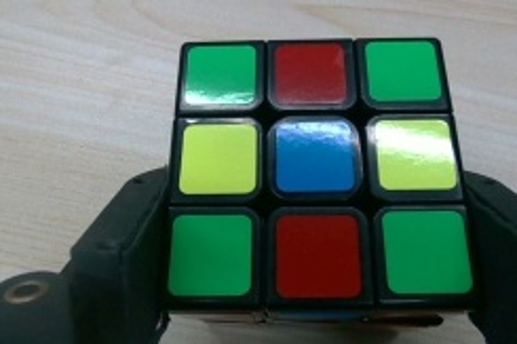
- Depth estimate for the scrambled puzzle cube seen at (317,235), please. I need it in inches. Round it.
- 3in
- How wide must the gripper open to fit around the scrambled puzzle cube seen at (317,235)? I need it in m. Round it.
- 0.05m
